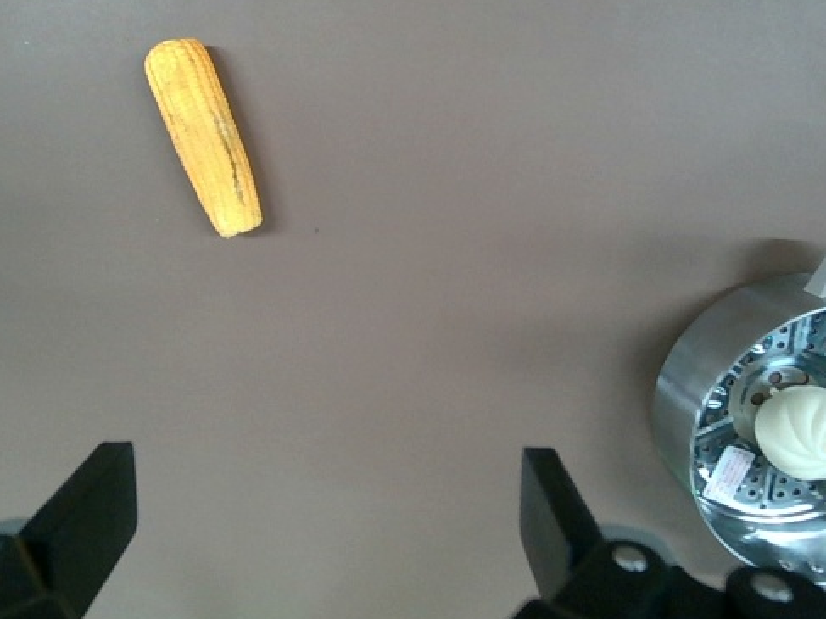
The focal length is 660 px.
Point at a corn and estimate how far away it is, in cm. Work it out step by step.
Pixel: (182, 77)
Edges: (168, 41), (241, 231)
Apparent span = √((241 - 168)² + (231 - 41)²) = 204 px
Actual span ≈ 15.0 cm
Distance from the camera = focal length · actual span / apparent span = 660 · 15.0 / 204 = 48.5 cm
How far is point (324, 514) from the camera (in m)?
0.603
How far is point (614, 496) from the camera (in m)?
0.591
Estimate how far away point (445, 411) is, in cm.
57.7
